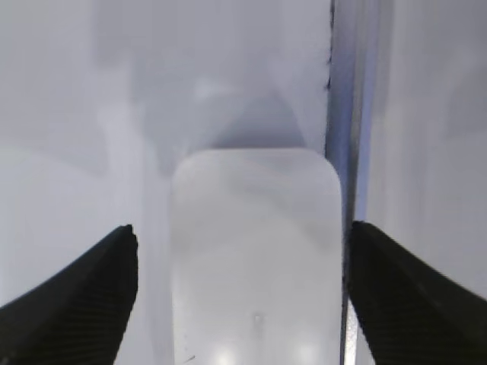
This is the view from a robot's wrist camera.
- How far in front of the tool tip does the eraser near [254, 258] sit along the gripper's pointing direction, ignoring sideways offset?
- 14 mm
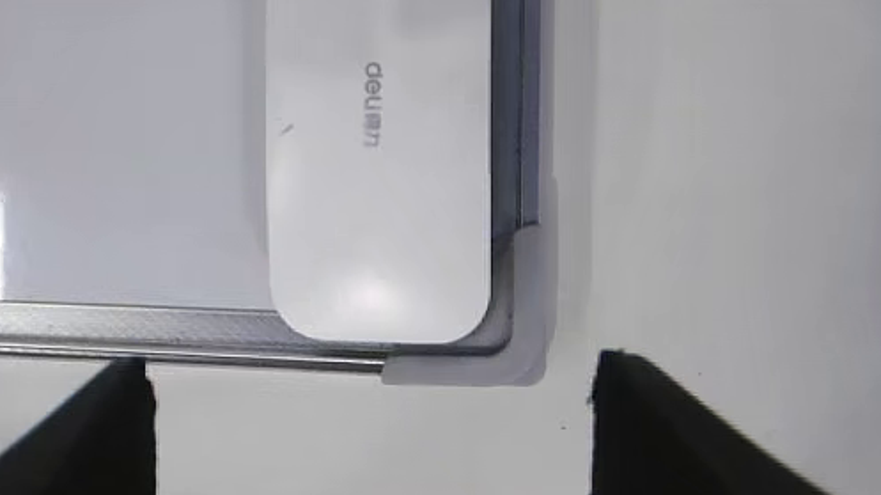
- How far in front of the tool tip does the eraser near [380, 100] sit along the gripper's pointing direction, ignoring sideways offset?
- 130 mm
